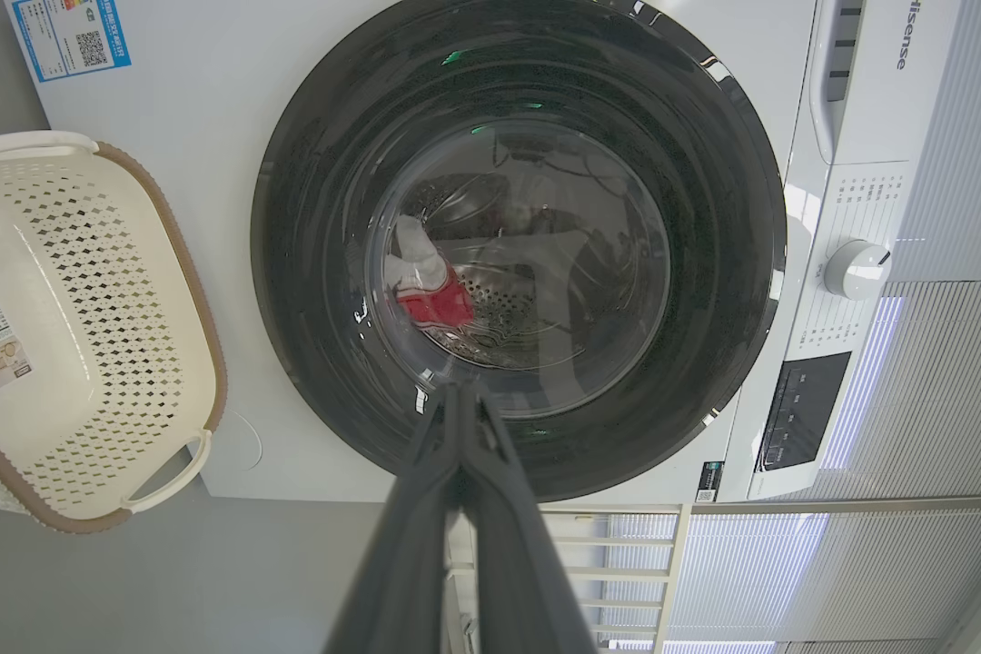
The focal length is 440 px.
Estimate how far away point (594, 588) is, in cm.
133.2
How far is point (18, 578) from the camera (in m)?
0.37
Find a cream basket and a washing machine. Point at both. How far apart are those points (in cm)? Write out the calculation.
Cream basket: at (59, 380), depth ≈ 41.9 cm
Washing machine: at (551, 198), depth ≈ 41.1 cm
Gap in the image plane ≈ 51.1 cm
Depth gap = 41.9 − 41.1 = 0.8 cm
Straight-line distance = √(gap in the image plane² + depth gap²) = √(51.1² + 0.8²) = 51.1 cm
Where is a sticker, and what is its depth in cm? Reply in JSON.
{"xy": [71, 28], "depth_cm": 35.1}
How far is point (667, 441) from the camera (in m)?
0.41
